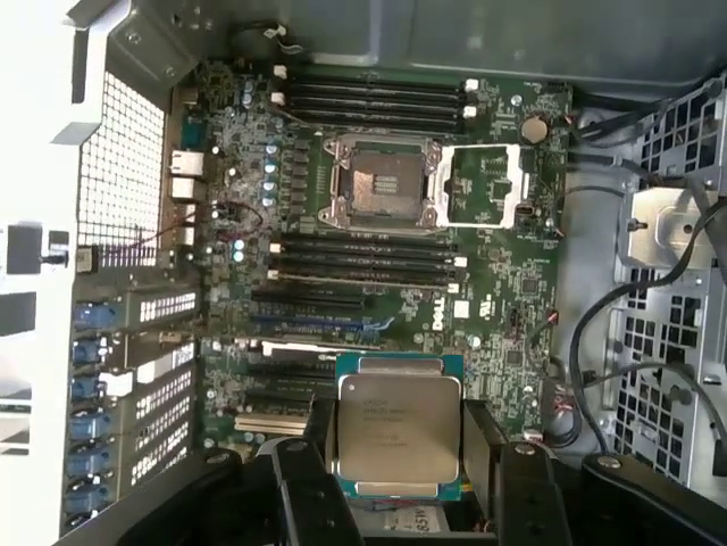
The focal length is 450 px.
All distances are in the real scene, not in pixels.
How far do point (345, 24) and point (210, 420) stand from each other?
0.32m

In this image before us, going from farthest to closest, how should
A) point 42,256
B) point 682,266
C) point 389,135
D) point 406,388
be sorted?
point 389,135 > point 682,266 > point 42,256 > point 406,388

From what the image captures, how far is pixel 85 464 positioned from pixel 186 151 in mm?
215

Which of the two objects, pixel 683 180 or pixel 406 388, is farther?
pixel 683 180

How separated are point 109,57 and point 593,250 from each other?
1.216 ft

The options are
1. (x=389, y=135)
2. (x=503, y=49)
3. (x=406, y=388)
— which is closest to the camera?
(x=406, y=388)

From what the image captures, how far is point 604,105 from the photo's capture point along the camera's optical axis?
37.2cm

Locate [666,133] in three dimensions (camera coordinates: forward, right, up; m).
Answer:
(0.336, 0.229, 0.110)

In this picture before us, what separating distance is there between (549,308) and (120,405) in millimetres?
314

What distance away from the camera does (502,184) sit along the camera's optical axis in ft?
1.18

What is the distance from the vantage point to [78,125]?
0.22m

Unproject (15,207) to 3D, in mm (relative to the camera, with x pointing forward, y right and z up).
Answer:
(384, -302, 61)

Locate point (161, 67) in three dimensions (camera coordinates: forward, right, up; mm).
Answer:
(285, -130, 135)

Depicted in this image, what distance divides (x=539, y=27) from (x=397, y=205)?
0.499ft

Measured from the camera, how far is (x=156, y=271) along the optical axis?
32.4cm

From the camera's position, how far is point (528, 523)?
0.263ft

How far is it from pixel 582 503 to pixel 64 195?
0.789 feet

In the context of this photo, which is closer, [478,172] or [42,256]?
[42,256]

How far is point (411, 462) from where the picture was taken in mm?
158

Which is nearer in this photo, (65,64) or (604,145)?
(65,64)

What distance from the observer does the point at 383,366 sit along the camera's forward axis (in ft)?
0.53

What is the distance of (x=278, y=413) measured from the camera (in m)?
0.36

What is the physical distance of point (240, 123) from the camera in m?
0.36
